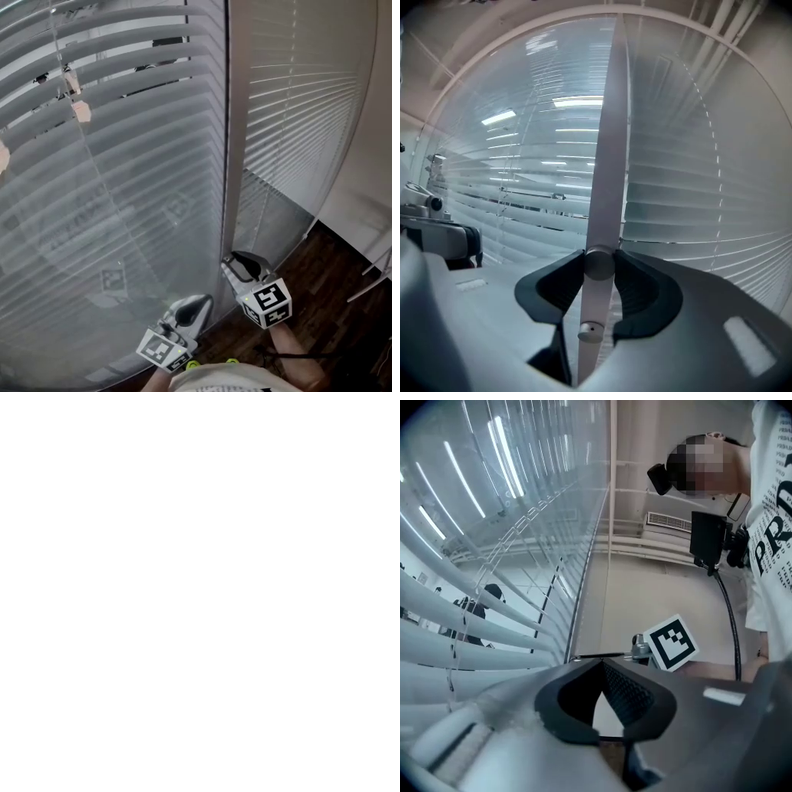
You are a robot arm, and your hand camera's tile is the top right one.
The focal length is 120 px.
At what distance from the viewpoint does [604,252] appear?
3.87 inches

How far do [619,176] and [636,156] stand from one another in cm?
5.5

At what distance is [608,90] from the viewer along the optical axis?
118mm

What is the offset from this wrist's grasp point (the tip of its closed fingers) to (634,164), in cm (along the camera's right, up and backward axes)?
(5.4, 9.2, -3.4)

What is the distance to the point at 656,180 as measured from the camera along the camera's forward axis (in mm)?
136

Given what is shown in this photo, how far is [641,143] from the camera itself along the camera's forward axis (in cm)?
14.3

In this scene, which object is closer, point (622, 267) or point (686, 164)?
point (622, 267)

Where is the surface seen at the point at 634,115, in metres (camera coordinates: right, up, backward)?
(0.058, 0.120, -0.147)

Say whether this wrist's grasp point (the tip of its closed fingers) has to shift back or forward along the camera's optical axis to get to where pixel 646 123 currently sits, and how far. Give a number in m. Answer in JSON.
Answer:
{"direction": "forward", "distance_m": 0.037}

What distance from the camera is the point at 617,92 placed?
0.116m

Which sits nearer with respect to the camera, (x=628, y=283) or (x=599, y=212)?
(x=628, y=283)

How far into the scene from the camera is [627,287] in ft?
0.253

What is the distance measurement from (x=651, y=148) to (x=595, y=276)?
0.548 ft

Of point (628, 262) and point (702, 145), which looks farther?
point (702, 145)

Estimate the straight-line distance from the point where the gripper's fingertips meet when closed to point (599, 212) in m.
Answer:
0.036

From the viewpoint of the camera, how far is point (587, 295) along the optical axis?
104mm

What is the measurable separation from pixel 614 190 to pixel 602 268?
0.075 m

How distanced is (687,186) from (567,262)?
0.165 metres

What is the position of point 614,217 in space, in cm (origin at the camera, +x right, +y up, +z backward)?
(1.7, -2.0, -10.9)

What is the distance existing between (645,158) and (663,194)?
54 mm

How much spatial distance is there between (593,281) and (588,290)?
0.042 ft

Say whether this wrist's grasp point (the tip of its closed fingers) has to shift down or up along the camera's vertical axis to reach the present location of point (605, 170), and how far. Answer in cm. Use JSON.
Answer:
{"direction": "up", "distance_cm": 7.7}

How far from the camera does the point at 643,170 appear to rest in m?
0.139

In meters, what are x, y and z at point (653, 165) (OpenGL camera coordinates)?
(0.075, 0.041, -0.139)

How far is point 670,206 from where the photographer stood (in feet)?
0.430
